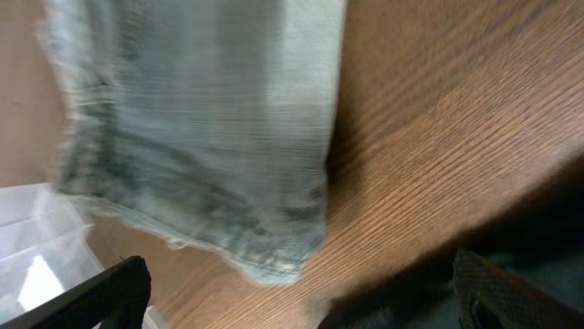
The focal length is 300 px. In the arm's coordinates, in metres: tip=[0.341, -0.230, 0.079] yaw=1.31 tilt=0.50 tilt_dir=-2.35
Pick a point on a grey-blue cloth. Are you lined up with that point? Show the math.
Grey-blue cloth: at (197, 78)
Going straight down, the gripper lands at: (355, 197)
Gap right in the picture ~ -0.086 m
Gap up in the picture ~ 0.068 m
Picture right, in the arm's axes = (cos(yaw), sin(yaw)) = (cos(1.31), sin(1.31)) = (0.258, 0.966)
Picture up, in the arm's axes = (-sin(yaw), cos(yaw)) = (-0.966, 0.258)
Move = gap right * picture right + gap up * picture up = -0.086 * (0.258, 0.966) + 0.068 * (-0.966, 0.258) = (-0.088, -0.066) m
New position = tip + move = (0.341, -0.230) + (-0.088, -0.066) = (0.253, -0.296) m
Length of the move = sqrt((-0.088)**2 + (-0.066)**2) = 0.110 m
Lined up (within 0.02 m)? 0.110 >= 0.02, so no
